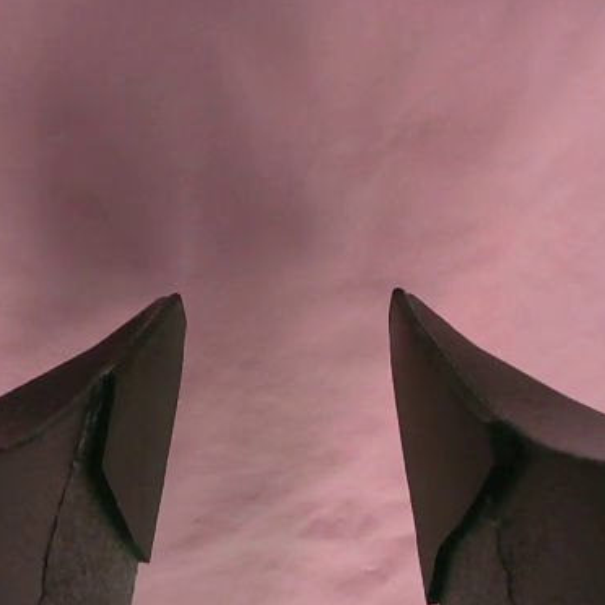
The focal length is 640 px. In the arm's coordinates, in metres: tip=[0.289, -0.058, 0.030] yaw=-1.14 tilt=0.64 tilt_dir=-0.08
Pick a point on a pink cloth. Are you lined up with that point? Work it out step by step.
Pink cloth: at (278, 82)
Going straight down, the gripper lands at: (253, 276)
Gap right in the picture ≈ 0.007 m
Gap up in the picture ≈ 0.051 m
Picture right, in the arm's axes = (cos(yaw), sin(yaw)) = (cos(-1.14), sin(-1.14)) = (0.418, -0.909)
Picture up, in the arm's axes = (-sin(yaw), cos(yaw)) = (0.909, 0.418)
Move = gap right * picture right + gap up * picture up = 0.007 * (0.418, -0.909) + 0.051 * (0.909, 0.418) = (0.049, 0.015) m
New position = tip + move = (0.289, -0.058) + (0.049, 0.015) = (0.338, -0.043) m
Length of the move = sqrt(0.049^2 + 0.015^2) = 0.051 m
Lined up (within 0.02 m)? 0.051 >= 0.02, so no
